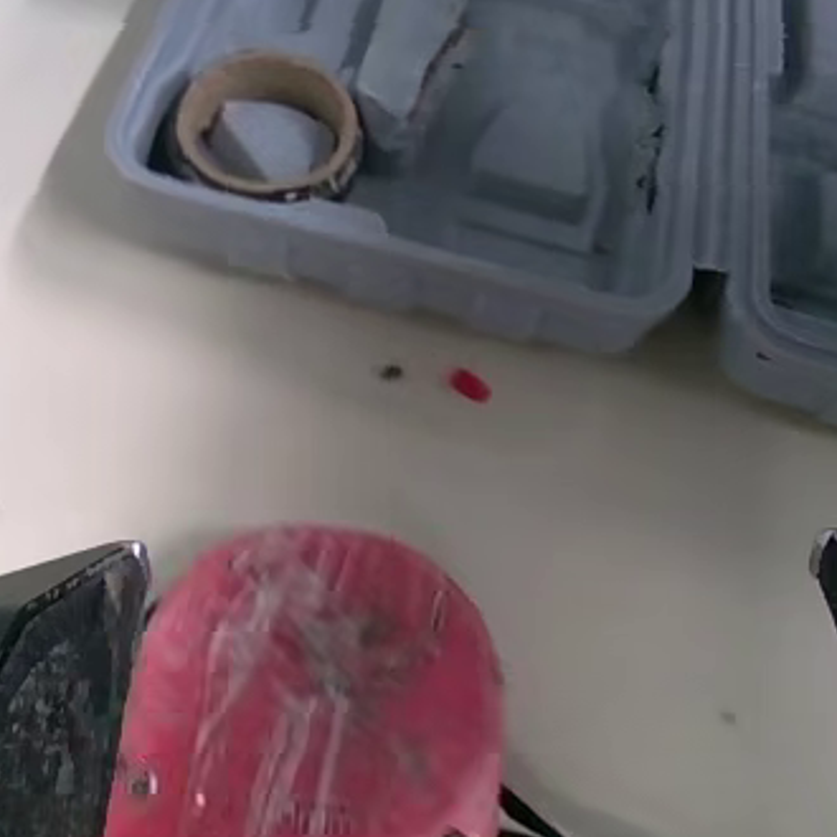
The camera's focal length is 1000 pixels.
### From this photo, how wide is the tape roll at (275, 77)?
3.8 centimeters

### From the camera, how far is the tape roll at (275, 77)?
20.9 centimeters

